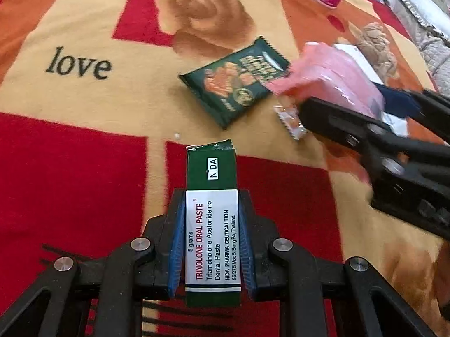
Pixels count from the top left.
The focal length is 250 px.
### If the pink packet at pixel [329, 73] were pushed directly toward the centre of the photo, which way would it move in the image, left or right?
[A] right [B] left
B

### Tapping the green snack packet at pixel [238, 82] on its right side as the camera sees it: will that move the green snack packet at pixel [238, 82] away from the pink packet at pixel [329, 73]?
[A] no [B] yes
B

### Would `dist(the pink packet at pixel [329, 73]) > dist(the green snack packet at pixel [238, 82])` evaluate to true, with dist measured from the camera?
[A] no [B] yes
A

